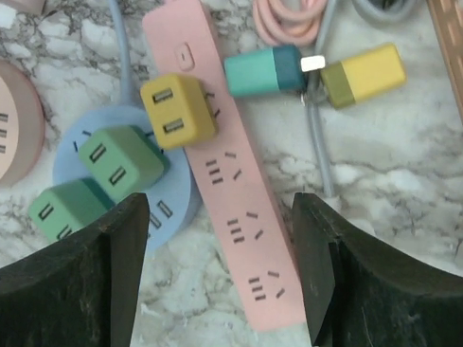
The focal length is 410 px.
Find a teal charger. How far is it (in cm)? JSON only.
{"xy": [263, 71], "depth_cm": 24.8}
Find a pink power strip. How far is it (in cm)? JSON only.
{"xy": [177, 25], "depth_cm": 27.0}
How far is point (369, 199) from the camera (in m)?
0.281
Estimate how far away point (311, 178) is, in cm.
28.9
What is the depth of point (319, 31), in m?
0.264
